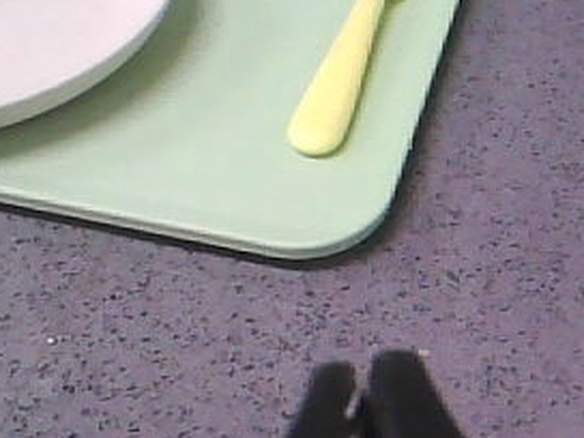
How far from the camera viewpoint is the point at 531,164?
0.40m

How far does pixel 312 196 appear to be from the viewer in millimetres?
392

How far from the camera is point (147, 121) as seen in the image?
426 millimetres

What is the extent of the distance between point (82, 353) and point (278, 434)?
0.07 metres

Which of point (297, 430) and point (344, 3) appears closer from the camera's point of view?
point (297, 430)

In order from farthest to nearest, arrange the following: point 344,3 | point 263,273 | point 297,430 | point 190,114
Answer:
point 344,3, point 190,114, point 263,273, point 297,430

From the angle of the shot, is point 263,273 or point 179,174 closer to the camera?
point 263,273

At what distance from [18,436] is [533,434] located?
156 mm

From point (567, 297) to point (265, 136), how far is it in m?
0.13

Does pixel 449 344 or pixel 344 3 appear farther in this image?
pixel 344 3

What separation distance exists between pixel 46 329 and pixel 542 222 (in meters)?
0.18

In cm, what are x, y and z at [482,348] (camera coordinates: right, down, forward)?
(6.2, 4.2, 34.6)

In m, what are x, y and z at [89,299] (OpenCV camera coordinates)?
(-0.068, 0.027, 0.367)

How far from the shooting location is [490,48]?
0.46 metres

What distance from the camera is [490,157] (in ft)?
1.34

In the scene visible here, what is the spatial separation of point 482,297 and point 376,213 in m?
0.05

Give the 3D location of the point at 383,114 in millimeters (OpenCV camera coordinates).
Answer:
(37, -42, 420)

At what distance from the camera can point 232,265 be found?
14.77 inches

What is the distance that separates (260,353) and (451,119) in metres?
0.14

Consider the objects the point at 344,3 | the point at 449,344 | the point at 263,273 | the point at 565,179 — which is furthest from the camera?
the point at 344,3

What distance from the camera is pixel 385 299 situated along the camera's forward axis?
1.186 ft

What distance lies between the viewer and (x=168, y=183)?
1.311 feet

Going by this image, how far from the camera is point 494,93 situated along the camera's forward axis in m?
0.43
